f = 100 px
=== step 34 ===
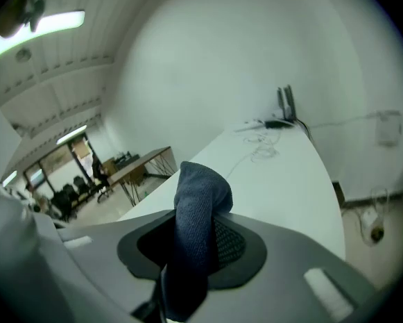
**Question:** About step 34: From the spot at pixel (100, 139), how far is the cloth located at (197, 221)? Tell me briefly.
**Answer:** That's roughly 5076 mm.

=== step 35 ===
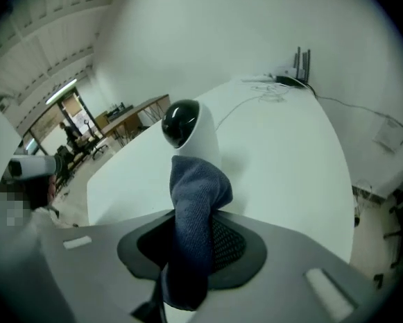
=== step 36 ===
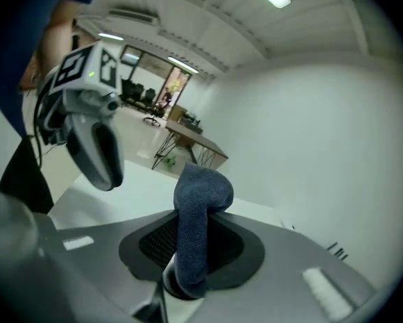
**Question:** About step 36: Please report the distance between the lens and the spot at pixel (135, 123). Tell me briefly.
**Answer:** About 2550 mm from the camera.

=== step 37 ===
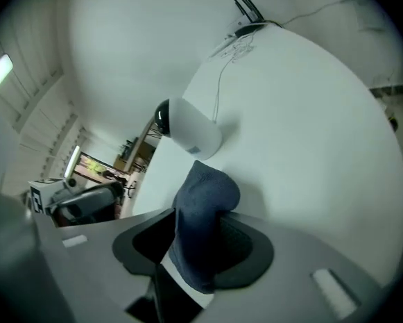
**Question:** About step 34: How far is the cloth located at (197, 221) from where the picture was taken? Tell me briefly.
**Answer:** That's 82 mm.

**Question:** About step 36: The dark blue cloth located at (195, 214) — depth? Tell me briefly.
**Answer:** It's roughly 91 mm from the lens.

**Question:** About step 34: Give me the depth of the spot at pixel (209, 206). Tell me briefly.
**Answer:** Close to 93 mm.

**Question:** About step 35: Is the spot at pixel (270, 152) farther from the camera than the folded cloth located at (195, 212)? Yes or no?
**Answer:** Yes

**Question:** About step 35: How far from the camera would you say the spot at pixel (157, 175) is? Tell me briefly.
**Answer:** Maybe 183 mm.

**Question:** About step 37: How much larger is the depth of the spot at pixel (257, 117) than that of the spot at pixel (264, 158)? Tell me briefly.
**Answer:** by 29 mm

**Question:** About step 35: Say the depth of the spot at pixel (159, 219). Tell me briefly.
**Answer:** Estimated at 78 mm.

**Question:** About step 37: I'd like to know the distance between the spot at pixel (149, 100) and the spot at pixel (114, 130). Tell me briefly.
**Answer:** I'd say 1732 mm.

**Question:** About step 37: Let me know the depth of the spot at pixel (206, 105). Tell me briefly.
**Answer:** 277 mm, roughly.

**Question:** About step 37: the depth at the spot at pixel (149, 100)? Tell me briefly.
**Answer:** Approximately 1197 mm.

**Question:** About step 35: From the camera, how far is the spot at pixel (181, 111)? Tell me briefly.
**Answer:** Looks like 114 mm.

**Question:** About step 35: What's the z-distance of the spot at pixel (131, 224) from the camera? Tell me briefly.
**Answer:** About 62 mm.

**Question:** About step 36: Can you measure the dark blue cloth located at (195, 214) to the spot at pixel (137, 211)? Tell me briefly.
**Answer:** Around 214 mm.

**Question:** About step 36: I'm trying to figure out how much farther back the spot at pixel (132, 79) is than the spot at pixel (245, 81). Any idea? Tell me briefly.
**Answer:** 1254 mm farther.

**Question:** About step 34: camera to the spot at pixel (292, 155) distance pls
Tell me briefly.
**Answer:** It's 298 mm away.

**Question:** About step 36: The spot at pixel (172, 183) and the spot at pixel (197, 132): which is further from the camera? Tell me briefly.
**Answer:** Looks like the spot at pixel (197, 132).

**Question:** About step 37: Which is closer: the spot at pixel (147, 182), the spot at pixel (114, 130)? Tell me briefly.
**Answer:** The spot at pixel (147, 182), by the look of it.

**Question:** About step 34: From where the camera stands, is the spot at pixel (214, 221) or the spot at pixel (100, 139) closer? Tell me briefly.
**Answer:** The spot at pixel (214, 221) is nearer the lens.

